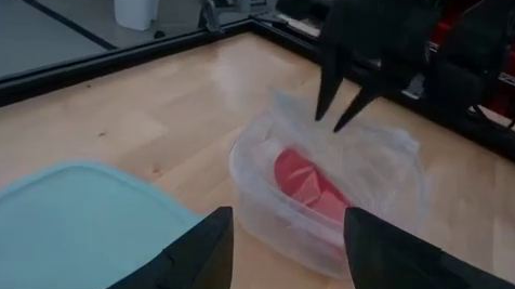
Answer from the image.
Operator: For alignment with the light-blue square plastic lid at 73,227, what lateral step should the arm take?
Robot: 14.8 cm to the left
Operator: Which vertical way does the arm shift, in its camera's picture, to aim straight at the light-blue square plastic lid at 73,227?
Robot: down
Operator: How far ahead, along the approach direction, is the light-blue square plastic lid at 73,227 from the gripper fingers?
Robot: 12.9 cm
